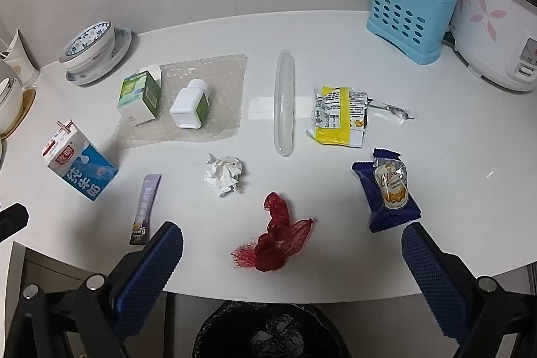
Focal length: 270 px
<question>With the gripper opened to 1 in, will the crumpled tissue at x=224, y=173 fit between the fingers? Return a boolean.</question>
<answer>False</answer>
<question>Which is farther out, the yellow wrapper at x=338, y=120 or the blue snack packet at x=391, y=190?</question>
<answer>The yellow wrapper</answer>
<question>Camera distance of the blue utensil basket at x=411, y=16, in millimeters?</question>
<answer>About 383 mm</answer>
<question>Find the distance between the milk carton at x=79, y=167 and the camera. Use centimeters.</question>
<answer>About 27.9 cm</answer>
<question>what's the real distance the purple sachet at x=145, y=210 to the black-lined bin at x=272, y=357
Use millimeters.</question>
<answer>About 539 mm</answer>
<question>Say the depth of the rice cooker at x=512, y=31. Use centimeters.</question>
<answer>About 29.0 cm</answer>
